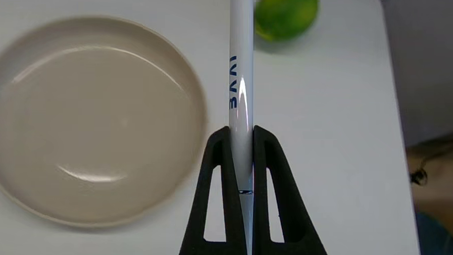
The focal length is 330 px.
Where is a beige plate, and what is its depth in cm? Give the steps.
Location: (36, 161)
Edges: (34, 30), (148, 209)
Apparent size = √((148 − 34)² + (209 − 30)²) = 212 px
True size ≈ 23.0 cm
Distance from the camera = focal length × true size ÷ apparent size = 330 × 23.0 ÷ 212 = 35.8 cm
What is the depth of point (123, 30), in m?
0.381
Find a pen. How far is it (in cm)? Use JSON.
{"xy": [241, 70], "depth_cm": 14.4}
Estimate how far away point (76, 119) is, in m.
0.353
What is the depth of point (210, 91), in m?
0.404
